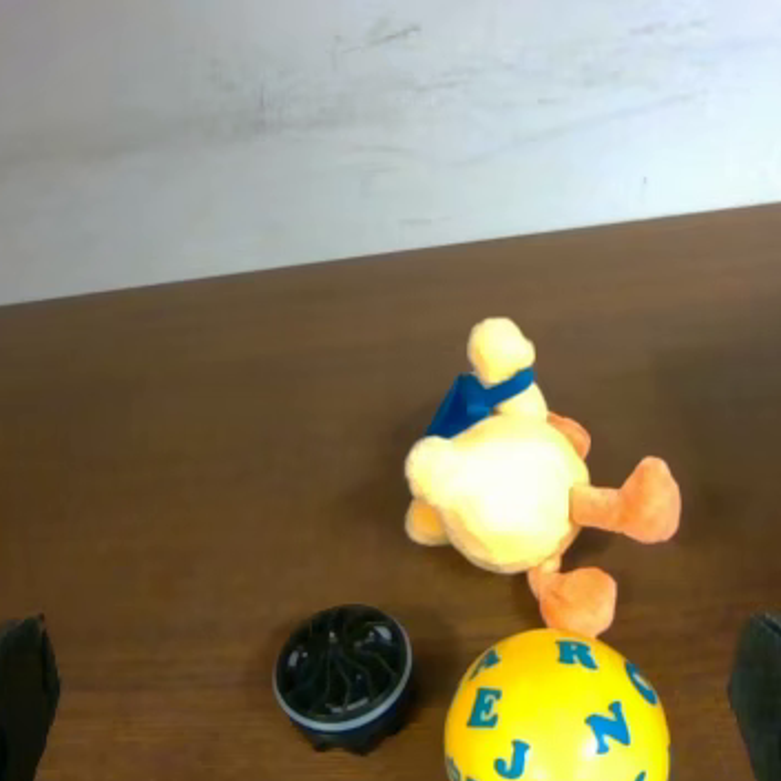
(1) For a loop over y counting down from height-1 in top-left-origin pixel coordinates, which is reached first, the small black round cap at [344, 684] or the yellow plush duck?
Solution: the small black round cap
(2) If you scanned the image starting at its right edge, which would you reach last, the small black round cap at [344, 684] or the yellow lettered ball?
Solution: the small black round cap
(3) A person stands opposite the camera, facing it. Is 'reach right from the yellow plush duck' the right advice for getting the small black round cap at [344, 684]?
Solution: yes
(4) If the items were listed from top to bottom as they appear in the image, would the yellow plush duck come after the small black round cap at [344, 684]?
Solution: no
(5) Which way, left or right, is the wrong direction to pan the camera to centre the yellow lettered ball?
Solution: left
